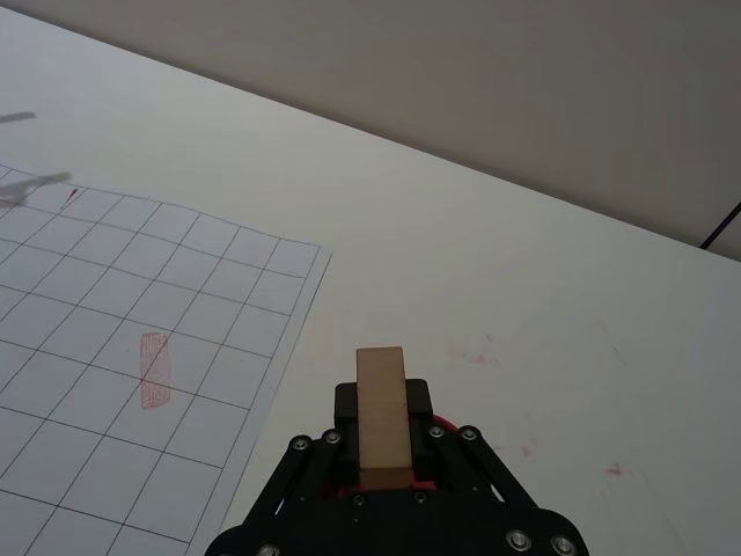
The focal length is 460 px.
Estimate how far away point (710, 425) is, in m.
0.257
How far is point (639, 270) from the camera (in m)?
0.328
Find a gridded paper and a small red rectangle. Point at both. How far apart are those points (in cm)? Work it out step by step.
Gridded paper: at (140, 301), depth ≈ 24.3 cm
Small red rectangle: at (152, 372), depth ≈ 22.1 cm
Gap in the image plane ≈ 3.8 cm
Depth gap = 24.3 - 22.1 = 2.2 cm
Straight-line distance = √(gap in the image plane² + depth gap²) = √(3.8² + 2.2²) = 4.4 cm
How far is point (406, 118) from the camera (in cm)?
38.2
